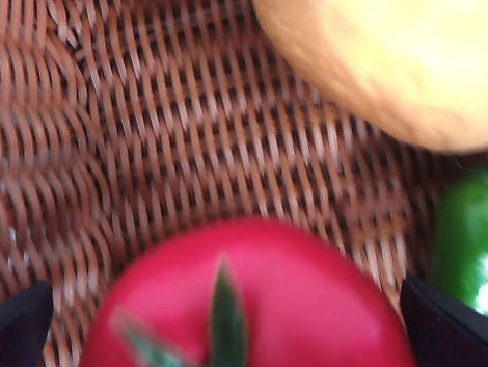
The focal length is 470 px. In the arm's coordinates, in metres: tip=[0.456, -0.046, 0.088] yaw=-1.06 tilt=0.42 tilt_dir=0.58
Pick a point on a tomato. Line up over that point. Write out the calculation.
Tomato: pixel (326, 336)
Going straight down, the gripper lands at: (232, 291)
Error right in the image: about 0.020 m
Error up in the image: about -0.005 m
Image right, in the arm's axes = (cos(yaw), sin(yaw)) = (cos(-1.06), sin(-1.06)) = (0.489, -0.872)
Image up, in the arm's axes = (-sin(yaw), cos(yaw)) = (0.872, 0.489)
Move = error right * image right + error up * image up = 0.020 * (0.489, -0.872) + (-0.005) * (0.872, 0.489) = (0.005, -0.020) m
New position = tip + move = (0.456, -0.046) + (0.005, -0.020) = (0.461, -0.066) m
Length of the move = sqrt(0.005^2 + (-0.020)^2) = 0.021 m
Lined up already (within 0.02 m)? 0.021 >= 0.02, so no
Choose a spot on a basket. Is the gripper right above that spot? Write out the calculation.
Basket: pixel (95, 100)
Going straight down, the gripper lands at: (232, 291)
Error right in the image: about -0.051 m
Error up in the image: about 0.062 m
Image right, in the arm's axes = (cos(yaw), sin(yaw)) = (cos(-1.06), sin(-1.06)) = (0.489, -0.872)
Image up, in the arm's axes = (-sin(yaw), cos(yaw)) = (0.872, 0.489)
Move = error right * image right + error up * image up = -0.051 * (0.489, -0.872) + 0.062 * (0.872, 0.489) = (0.029, 0.075) m
New position = tip + move = (0.456, -0.046) + (0.029, 0.075) = (0.485, 0.029) m
Length of the move = sqrt(0.029^2 + 0.075^2) = 0.080 m
Lined up (within 0.02 m)? 0.080 >= 0.02, so no
